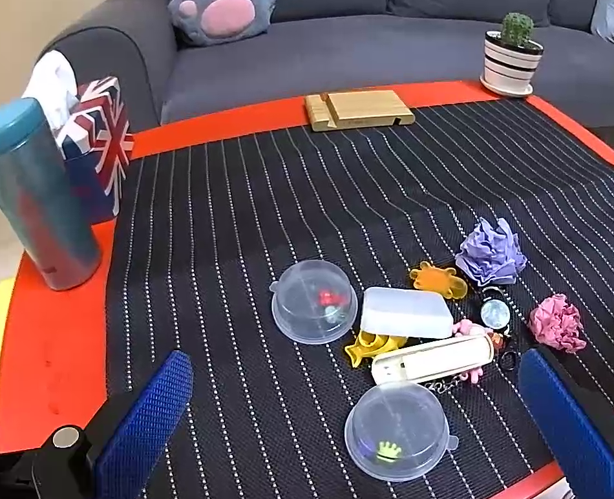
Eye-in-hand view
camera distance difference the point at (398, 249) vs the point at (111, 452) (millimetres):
243
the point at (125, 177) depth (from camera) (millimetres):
416
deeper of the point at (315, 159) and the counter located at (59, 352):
point at (315, 159)
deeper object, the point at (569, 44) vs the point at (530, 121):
point at (569, 44)
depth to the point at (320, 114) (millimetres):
459
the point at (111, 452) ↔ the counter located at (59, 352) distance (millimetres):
251
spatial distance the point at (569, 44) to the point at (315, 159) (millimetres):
1077
